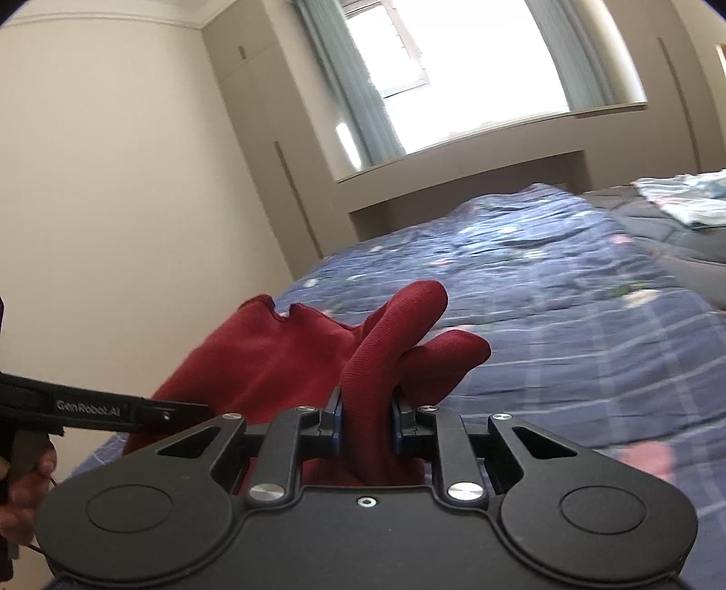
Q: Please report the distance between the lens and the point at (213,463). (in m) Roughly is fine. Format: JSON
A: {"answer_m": 0.06}
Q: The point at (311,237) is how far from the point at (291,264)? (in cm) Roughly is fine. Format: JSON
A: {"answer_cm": 27}
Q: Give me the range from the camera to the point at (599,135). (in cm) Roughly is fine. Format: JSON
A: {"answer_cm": 125}
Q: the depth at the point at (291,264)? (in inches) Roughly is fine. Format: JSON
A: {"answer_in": 88}
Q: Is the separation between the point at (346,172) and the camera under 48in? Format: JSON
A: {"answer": false}
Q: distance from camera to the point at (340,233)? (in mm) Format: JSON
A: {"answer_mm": 2008}
